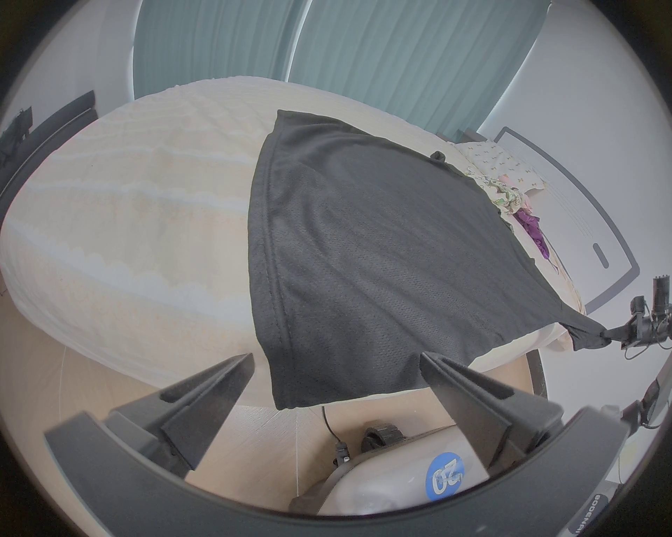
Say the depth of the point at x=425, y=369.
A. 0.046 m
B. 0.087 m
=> B
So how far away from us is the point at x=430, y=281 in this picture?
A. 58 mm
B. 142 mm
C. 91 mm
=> B
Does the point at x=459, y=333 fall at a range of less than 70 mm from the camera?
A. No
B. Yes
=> A
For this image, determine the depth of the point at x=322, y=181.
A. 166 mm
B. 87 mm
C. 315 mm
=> A
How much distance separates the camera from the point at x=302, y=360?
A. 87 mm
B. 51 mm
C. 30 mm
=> A
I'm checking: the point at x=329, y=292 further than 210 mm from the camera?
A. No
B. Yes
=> A
